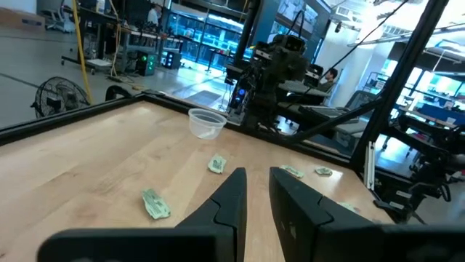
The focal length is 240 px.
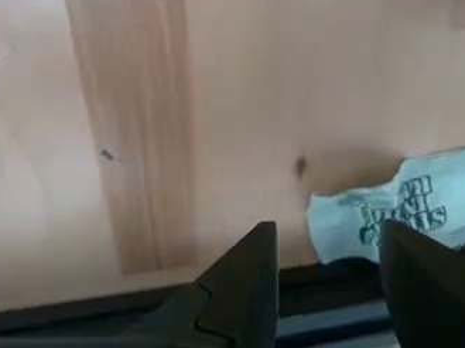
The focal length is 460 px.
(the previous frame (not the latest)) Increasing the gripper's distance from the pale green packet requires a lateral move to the right.
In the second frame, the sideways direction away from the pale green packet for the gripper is left.
